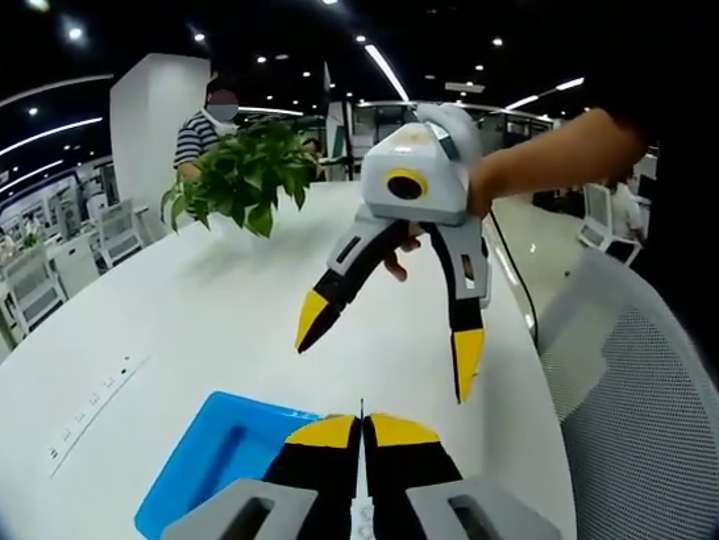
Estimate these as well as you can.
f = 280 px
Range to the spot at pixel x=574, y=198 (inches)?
148.8 inches.
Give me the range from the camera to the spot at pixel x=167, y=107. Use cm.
215.2 centimetres or so.
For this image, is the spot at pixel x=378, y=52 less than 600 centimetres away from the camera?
Yes.
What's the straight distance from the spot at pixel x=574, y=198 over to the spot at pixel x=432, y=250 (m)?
The distance is about 5.005 metres.
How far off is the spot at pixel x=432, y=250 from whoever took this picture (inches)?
Looks like 25.6 inches.
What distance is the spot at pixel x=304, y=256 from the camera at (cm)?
That's 65.2 centimetres.
